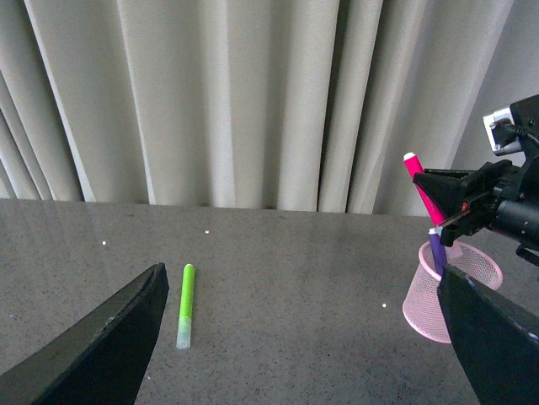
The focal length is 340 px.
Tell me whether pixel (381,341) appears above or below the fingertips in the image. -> below
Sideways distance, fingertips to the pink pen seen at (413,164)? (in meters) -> 0.130 right
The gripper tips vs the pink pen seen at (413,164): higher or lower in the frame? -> lower
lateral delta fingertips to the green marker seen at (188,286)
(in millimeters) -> 120 left
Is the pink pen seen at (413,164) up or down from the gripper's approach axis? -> down
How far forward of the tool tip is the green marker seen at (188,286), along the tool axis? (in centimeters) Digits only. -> 26.9
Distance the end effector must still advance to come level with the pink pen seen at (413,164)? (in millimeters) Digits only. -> 223
